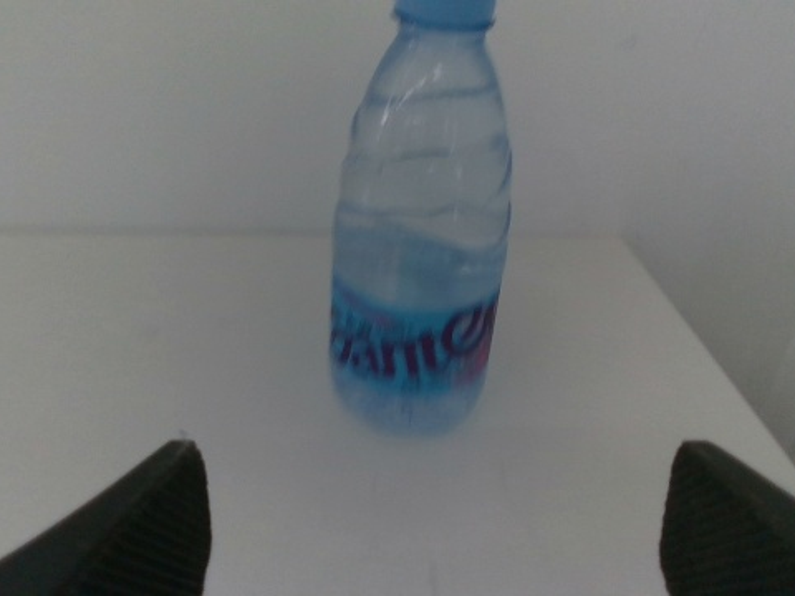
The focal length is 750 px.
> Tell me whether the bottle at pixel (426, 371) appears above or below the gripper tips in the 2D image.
above
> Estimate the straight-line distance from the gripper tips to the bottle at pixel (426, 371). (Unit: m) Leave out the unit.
0.152
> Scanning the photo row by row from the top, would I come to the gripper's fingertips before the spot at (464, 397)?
no
